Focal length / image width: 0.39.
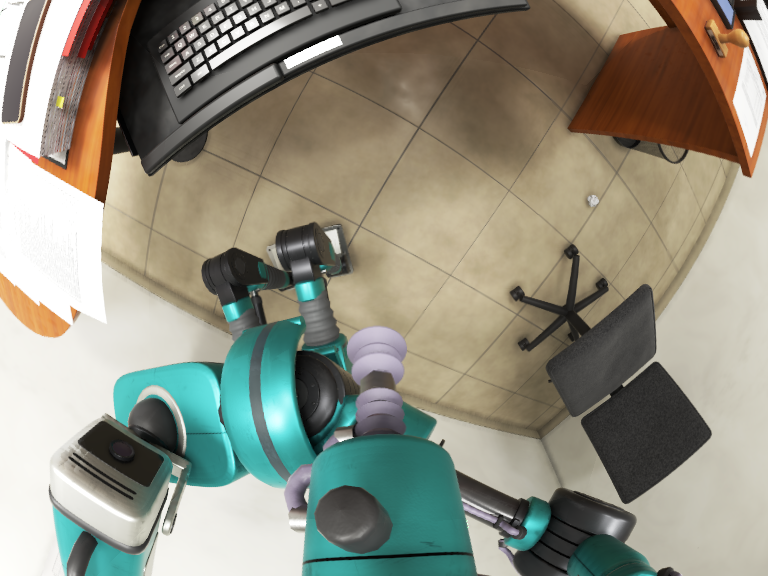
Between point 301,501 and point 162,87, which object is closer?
point 301,501

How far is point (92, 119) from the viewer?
0.618 feet

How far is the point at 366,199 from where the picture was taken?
0.998m

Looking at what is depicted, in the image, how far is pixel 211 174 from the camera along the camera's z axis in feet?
2.983

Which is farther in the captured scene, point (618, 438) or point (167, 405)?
point (618, 438)

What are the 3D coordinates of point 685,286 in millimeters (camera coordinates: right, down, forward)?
(1807, -9, 1143)

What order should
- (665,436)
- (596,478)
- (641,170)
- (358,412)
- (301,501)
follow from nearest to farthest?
(301,501) → (358,412) → (665,436) → (641,170) → (596,478)

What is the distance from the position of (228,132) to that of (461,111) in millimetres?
802

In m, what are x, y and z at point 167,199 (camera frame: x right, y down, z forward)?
(-0.854, -0.349, 0.930)

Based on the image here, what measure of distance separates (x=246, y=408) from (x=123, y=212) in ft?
4.315

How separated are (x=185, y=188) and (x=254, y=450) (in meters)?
1.089

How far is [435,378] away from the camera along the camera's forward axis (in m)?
1.418

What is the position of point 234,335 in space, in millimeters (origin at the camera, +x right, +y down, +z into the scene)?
(-361, 115, 656)

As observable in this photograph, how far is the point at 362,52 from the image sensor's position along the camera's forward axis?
0.755 metres

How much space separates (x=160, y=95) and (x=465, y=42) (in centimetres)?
93.7

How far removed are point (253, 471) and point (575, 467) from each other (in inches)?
77.74

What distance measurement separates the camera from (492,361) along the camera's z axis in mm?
1389

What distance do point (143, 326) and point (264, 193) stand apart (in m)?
0.709

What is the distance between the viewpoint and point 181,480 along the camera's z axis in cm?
21.4

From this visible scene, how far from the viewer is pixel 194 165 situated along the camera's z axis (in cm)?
88.5

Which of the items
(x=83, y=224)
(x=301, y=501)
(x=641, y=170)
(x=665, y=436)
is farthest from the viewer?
(x=641, y=170)

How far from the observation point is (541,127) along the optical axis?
88.2 centimetres
